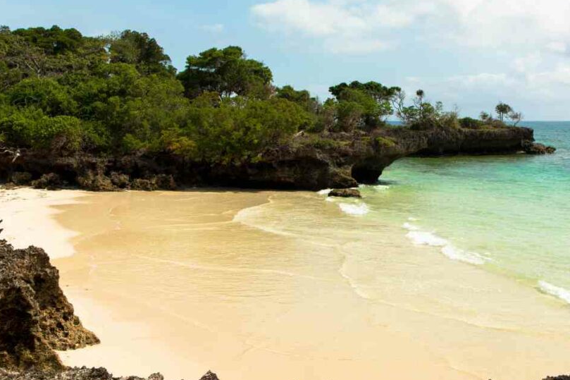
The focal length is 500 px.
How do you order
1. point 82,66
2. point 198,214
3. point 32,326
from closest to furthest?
1. point 32,326
2. point 198,214
3. point 82,66

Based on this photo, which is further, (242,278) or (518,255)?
(518,255)

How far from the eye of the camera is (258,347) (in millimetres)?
8047

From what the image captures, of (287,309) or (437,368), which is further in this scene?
(287,309)

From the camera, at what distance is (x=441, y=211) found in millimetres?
21232

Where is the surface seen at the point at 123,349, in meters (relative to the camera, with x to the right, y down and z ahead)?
(-2.44, 2.41, 7.70)

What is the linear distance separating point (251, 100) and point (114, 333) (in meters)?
22.6

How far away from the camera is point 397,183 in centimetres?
3233

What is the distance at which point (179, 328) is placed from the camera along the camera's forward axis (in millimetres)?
8702

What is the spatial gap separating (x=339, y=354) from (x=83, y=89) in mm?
28515

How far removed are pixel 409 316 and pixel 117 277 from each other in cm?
645

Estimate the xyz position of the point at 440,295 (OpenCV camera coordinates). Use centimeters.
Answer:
(331, 223, 1059)

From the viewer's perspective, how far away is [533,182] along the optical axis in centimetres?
3179

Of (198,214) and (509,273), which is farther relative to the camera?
(198,214)

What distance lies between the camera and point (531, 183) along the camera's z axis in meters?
31.4

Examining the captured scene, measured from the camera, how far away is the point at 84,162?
26416mm

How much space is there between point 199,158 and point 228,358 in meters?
20.2

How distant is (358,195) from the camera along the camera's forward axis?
82.7 ft

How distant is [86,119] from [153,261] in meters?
20.1

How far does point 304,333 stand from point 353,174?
23.8 m

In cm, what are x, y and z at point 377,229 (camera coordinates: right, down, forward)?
(322, 137, 1737)

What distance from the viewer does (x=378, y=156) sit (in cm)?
3040

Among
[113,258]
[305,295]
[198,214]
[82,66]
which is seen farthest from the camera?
[82,66]
